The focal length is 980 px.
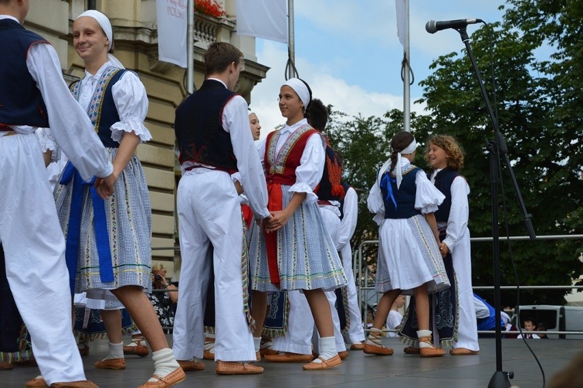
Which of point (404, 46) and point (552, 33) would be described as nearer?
point (404, 46)

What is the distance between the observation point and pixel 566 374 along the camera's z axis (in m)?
1.65

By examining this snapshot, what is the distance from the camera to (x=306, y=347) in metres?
7.44

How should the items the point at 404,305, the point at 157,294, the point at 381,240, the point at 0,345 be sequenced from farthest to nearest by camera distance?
1. the point at 404,305
2. the point at 157,294
3. the point at 381,240
4. the point at 0,345

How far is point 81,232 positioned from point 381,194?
415cm

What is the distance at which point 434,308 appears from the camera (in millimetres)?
8891

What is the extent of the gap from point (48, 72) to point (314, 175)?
103 inches

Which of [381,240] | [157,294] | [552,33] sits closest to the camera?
[381,240]

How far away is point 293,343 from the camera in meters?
7.43

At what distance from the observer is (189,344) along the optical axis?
19.9ft

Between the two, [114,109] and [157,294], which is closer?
[114,109]

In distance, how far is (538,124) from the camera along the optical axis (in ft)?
100

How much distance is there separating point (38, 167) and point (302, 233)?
2.59 meters

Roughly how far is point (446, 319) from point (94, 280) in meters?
4.51

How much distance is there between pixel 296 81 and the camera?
23.1 ft

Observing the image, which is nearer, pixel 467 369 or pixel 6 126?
pixel 6 126

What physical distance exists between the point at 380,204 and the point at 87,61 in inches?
154

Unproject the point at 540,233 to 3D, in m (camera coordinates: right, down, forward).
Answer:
(7.30, 1.17, 28.88)

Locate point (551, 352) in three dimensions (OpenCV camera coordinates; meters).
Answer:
(2.36, 1.43, 8.91)

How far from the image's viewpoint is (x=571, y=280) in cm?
2761

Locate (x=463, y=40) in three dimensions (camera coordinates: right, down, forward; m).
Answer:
(1.00, -0.89, 5.70)

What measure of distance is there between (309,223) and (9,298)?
7.51ft

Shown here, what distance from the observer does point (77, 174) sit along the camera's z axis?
17.2 ft
